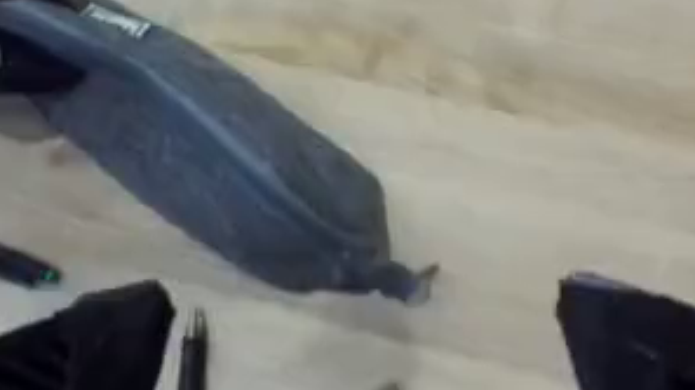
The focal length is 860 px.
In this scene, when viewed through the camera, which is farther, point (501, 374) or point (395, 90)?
point (395, 90)

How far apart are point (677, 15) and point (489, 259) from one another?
6.83 inches

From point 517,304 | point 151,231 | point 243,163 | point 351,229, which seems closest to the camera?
point 243,163

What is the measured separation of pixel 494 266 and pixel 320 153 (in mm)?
108

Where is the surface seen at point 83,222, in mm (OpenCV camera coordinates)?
(-146, 15, 477)

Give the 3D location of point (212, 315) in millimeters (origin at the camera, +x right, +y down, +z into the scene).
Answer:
(-71, 64, 453)

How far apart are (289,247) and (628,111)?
0.658 feet

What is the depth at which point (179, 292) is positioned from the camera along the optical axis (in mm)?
459

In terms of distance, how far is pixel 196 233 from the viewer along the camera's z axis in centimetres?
44.4

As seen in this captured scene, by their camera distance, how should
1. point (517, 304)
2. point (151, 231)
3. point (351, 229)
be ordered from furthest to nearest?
point (151, 231) → point (517, 304) → point (351, 229)

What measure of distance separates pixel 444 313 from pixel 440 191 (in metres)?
0.07

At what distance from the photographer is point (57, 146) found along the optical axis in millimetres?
492

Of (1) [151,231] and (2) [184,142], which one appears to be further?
(1) [151,231]

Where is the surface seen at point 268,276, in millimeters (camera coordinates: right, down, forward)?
(-40, 41, 435)

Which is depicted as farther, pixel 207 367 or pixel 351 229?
pixel 207 367

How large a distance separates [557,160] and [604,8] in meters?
0.09

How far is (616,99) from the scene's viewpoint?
0.47 m

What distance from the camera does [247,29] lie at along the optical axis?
502mm

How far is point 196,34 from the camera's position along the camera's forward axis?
50.5 cm

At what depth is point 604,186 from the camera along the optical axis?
0.45 meters

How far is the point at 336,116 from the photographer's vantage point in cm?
48.0

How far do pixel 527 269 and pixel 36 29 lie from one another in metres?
0.27

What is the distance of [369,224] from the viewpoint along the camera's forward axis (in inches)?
16.72
